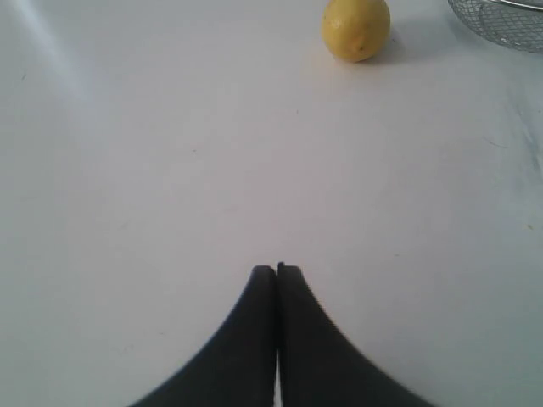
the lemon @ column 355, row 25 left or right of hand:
Right.
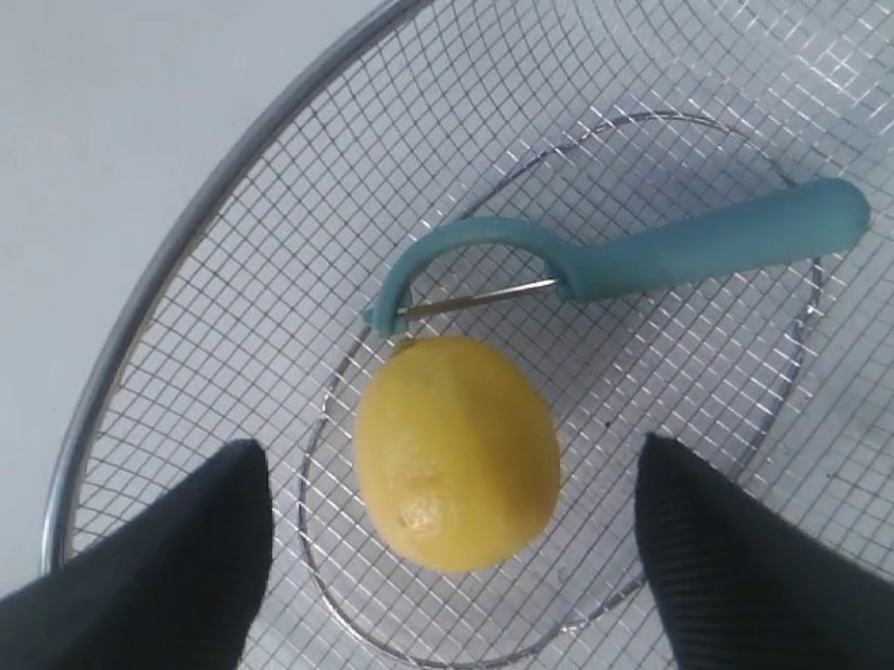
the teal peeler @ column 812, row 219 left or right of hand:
Right.
